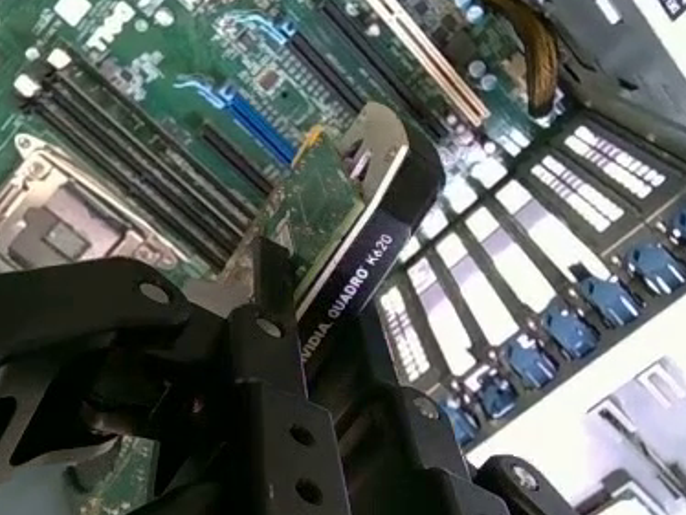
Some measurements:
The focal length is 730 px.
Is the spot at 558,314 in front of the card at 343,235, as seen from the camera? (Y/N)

N

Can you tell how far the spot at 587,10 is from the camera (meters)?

0.268 meters

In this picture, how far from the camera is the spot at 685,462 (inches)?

20.4 inches

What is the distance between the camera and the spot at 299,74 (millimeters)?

359 millimeters

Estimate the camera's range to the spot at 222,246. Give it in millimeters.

387 millimeters

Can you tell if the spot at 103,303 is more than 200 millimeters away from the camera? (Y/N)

N

